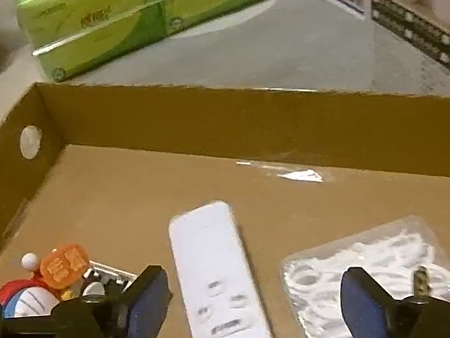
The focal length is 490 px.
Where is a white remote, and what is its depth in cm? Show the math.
Pixel: (226, 303)
Edge pixels: (189, 328), (261, 304)
Apparent span = sqrt((261 - 189)^2 + (328 - 304)^2) = 76 px
True span ≈ 3.8 cm
Distance from the camera = focal length * true span / apparent span = 490 * 3.8 / 76 = 24.5 cm
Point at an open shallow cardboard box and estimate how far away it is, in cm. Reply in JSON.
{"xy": [269, 111], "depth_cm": 30.1}
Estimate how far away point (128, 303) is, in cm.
9.9
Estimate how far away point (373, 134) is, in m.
0.292
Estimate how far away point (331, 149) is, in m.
0.311
